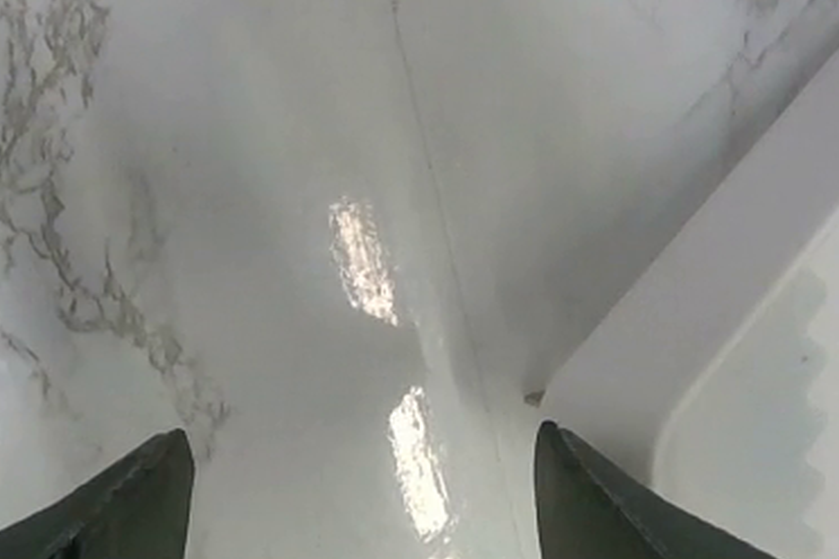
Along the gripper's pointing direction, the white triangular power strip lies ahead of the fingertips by 1.5 centimetres.
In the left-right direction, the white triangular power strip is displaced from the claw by 8.2 centimetres right.
